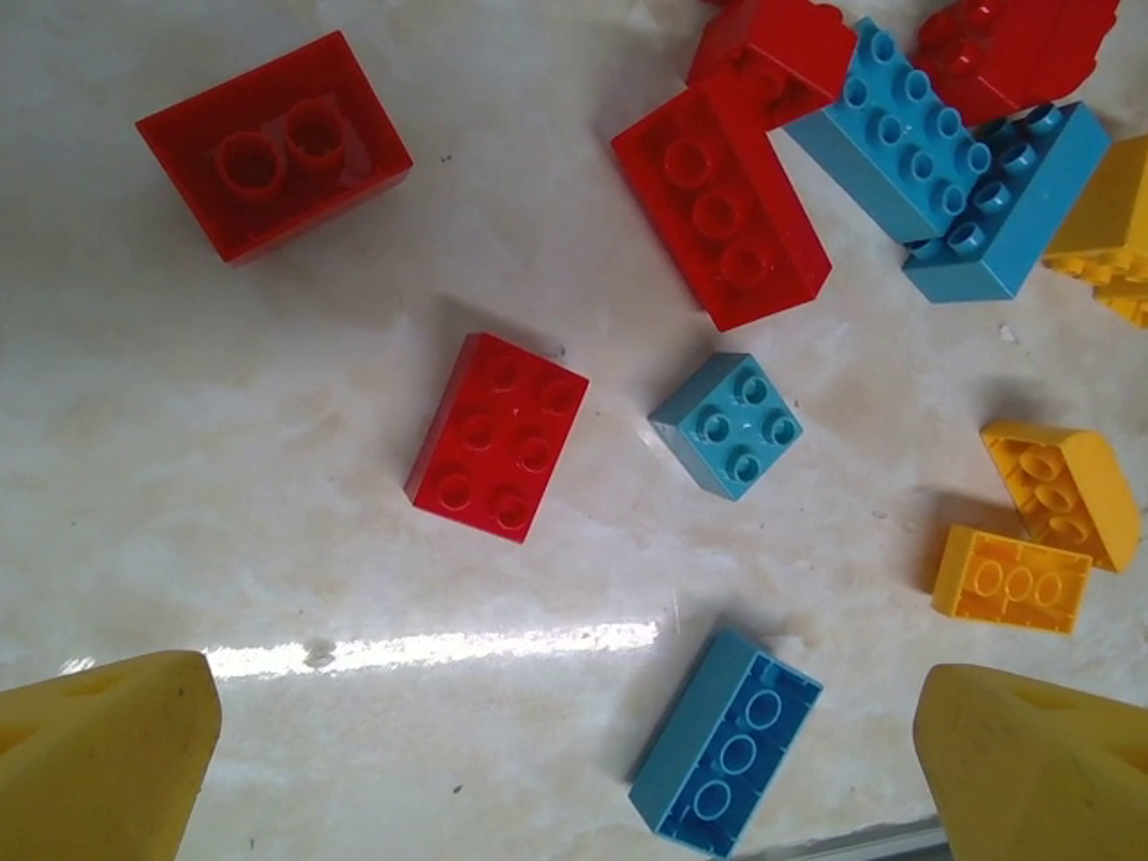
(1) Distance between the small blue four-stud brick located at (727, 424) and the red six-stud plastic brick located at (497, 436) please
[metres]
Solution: 0.066 meters
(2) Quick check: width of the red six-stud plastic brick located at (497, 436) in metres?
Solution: 0.033 meters
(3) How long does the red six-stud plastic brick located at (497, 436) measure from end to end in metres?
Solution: 0.047 meters
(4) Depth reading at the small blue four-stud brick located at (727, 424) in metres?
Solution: 0.200 meters
